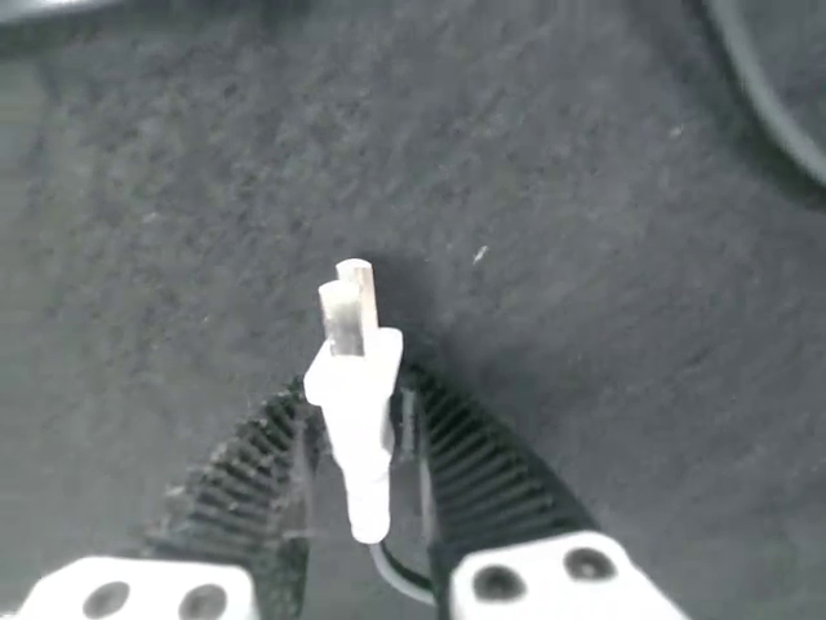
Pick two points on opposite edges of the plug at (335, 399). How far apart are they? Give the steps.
Actual size ≈ 1.5 cm
Endpoints: (307, 397), (388, 403)
Apparent size = √((388 − 307)² + (403 − 397)²) = 81 px
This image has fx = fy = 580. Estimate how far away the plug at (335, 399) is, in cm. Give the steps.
Distance from the camera = focal length × actual size / apparent size = 580 × 1.5 / 81 = 10.7 cm
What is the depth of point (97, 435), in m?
0.129
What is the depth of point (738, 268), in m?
0.115
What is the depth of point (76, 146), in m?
0.104
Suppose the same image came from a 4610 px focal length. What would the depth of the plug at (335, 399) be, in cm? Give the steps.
Distance from the camera = focal length × actual size / apparent size = 4610 × 1.5 / 81 = 85.4 cm
